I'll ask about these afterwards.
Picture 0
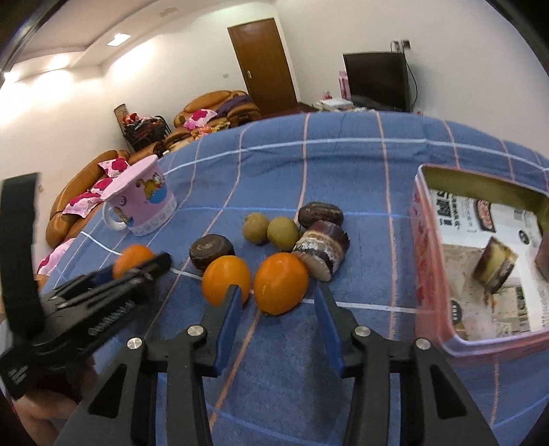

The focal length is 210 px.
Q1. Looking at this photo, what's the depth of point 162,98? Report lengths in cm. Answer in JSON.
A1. {"answer_cm": 298.0}

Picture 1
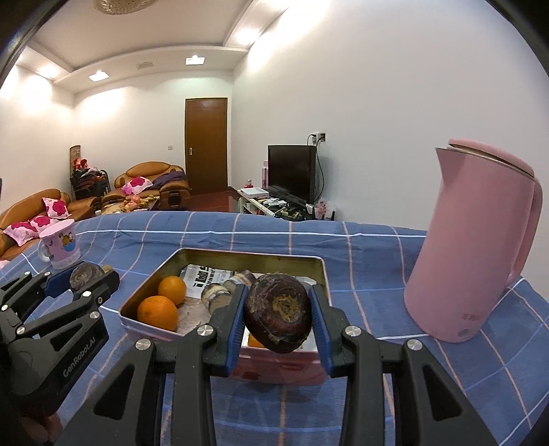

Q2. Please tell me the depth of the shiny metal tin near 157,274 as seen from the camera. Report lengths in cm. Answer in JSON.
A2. {"answer_cm": 22.7}

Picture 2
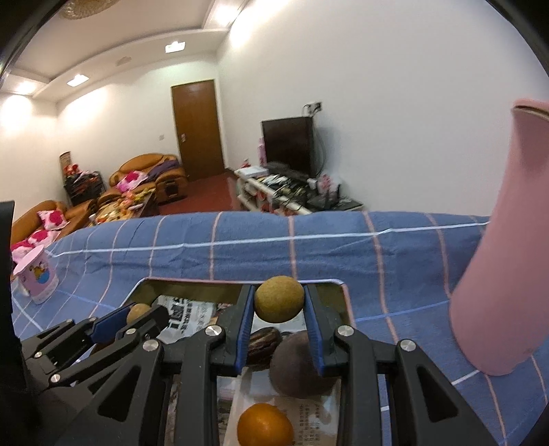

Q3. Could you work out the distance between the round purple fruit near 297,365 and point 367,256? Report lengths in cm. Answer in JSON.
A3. {"answer_cm": 13.8}

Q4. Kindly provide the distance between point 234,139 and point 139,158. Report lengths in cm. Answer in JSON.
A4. {"answer_cm": 180.0}

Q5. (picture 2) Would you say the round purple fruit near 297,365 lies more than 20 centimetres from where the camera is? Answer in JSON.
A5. {"answer": false}

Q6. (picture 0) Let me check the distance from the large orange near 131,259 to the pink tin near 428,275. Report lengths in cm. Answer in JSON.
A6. {"answer_cm": 21.3}

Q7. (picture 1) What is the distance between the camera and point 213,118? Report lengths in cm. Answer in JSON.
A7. {"answer_cm": 377.2}

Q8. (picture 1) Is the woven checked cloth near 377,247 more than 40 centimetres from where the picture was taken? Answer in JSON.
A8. {"answer": false}

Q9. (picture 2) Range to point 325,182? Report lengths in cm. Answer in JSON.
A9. {"answer_cm": 133.4}

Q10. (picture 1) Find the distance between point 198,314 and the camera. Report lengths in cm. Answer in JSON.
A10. {"answer_cm": 22.7}

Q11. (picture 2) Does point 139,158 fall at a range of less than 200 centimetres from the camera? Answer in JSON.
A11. {"answer": false}

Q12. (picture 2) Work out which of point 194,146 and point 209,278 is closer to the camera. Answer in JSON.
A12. {"answer": "point 209,278"}

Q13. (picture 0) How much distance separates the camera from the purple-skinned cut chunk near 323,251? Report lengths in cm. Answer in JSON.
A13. {"answer_cm": 13.1}

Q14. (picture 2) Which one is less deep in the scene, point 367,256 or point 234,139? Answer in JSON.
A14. {"answer": "point 367,256"}

